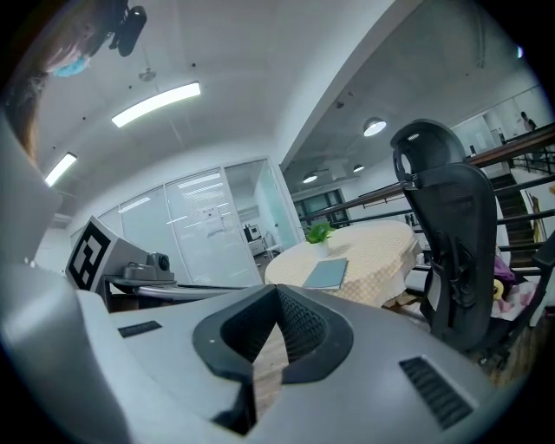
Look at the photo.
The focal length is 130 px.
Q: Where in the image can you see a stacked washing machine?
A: no stacked washing machine in this image
